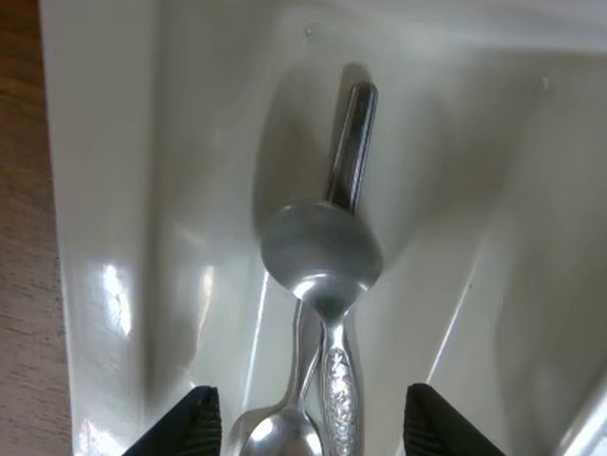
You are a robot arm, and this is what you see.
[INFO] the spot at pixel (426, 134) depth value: 10.6 cm.
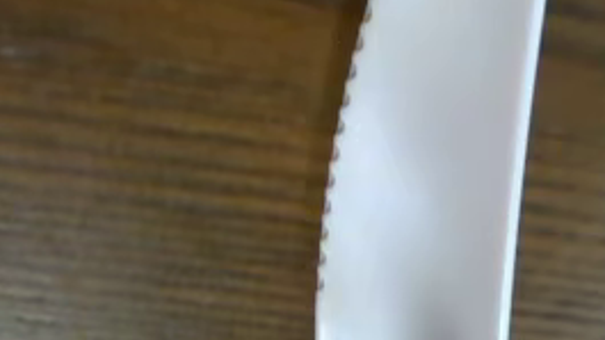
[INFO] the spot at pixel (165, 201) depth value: 8.7 cm.
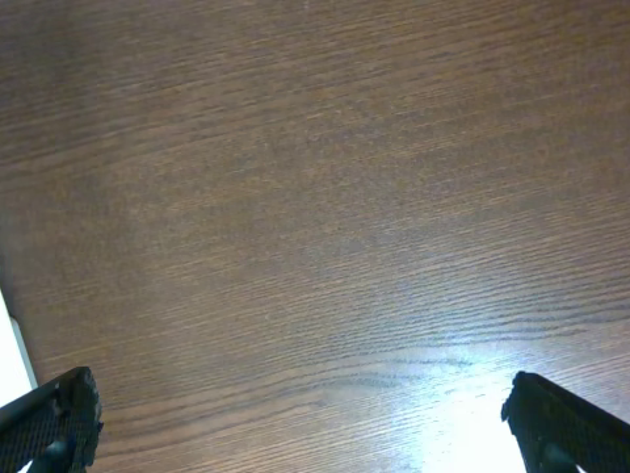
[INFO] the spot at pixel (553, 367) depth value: 27.0 cm.
